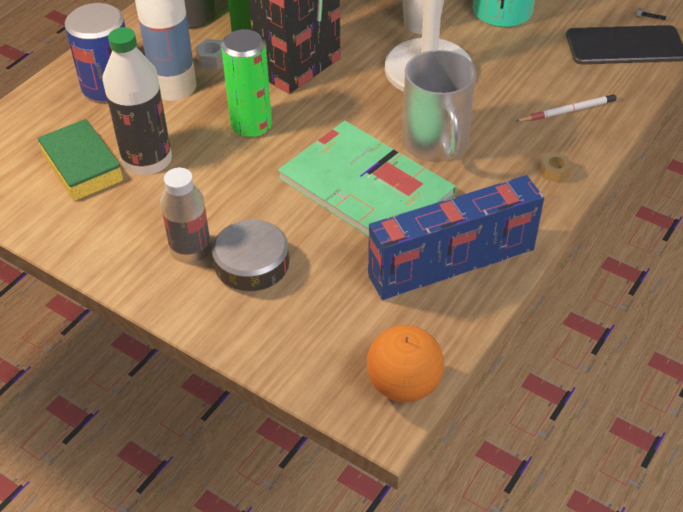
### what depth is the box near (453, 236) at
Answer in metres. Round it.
1.1

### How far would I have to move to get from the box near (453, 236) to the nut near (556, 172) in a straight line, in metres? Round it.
0.2

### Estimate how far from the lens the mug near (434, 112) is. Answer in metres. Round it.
1.2

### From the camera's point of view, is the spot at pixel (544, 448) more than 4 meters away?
no

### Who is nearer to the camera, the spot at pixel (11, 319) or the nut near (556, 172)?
nut near (556, 172)

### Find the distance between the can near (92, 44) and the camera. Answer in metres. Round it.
1.3

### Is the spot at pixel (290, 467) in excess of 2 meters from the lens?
no

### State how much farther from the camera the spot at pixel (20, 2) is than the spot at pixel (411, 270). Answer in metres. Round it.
1.4

